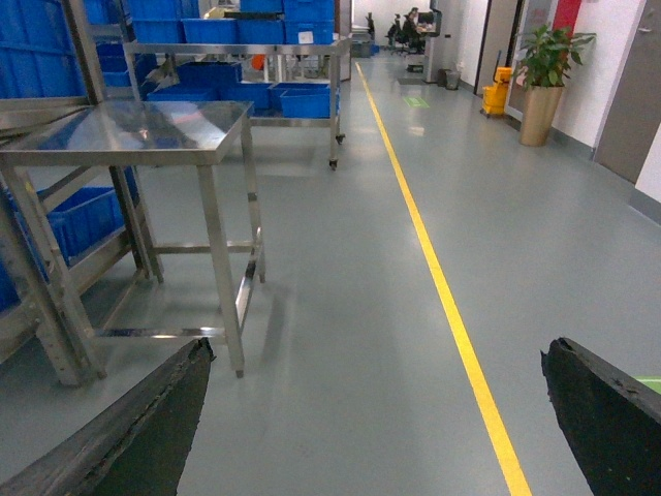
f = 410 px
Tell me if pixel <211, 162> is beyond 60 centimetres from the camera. Yes
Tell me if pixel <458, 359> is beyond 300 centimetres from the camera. No
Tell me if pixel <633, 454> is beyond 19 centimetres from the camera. No
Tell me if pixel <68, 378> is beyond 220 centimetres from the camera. No
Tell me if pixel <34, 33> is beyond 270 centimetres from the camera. No
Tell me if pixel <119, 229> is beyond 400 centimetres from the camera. No
